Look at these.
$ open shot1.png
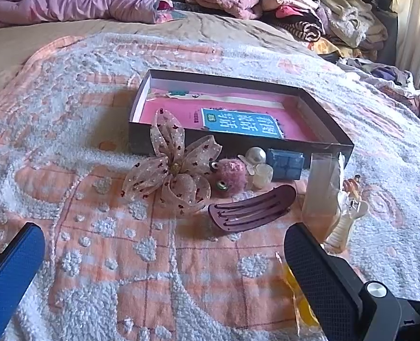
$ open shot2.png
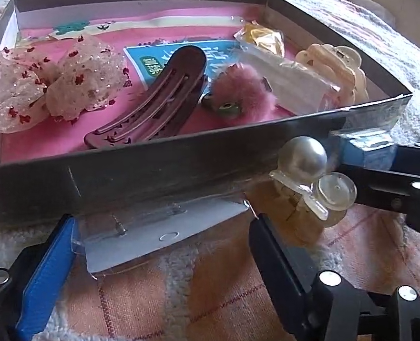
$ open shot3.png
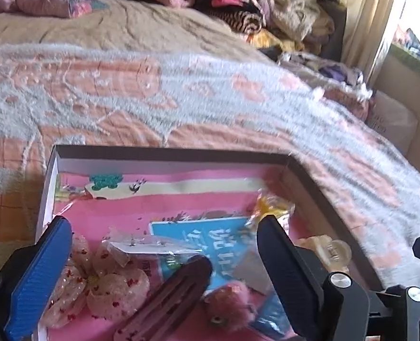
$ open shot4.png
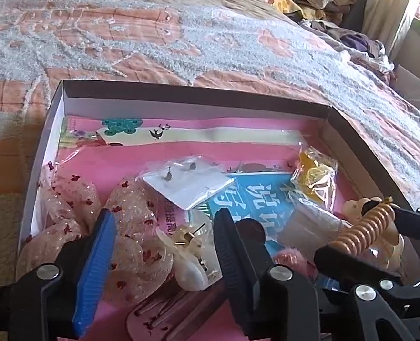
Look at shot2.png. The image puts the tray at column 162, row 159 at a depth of 0.111 meters.
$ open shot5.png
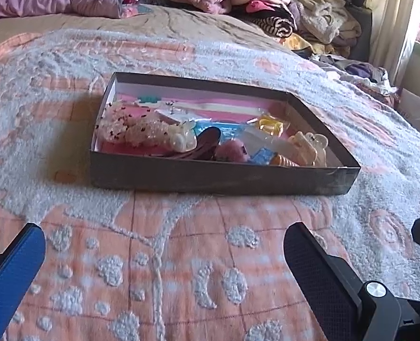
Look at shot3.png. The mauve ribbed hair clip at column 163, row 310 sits 0.202 meters from the camera.
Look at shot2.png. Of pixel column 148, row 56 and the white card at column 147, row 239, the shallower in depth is the white card at column 147, row 239.
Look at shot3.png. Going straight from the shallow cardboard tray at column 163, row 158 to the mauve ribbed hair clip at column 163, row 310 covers 0.175 meters.
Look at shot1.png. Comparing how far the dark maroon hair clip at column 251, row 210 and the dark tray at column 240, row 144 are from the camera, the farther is the dark tray.
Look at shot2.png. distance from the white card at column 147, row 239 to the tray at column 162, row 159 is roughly 0.034 meters
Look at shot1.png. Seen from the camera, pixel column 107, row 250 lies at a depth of 0.230 meters.
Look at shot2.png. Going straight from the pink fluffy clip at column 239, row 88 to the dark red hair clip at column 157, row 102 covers 0.047 meters.
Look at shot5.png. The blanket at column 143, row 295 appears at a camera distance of 0.187 meters.
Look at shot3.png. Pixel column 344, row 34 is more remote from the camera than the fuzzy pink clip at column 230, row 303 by 1.427 meters.
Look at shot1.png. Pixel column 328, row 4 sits 1.632 meters from the camera.
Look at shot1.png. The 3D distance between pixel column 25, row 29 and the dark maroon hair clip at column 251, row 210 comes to 1.271 meters.
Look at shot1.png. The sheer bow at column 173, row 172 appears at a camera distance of 0.292 meters.
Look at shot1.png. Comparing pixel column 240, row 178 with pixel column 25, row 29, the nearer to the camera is pixel column 240, row 178.
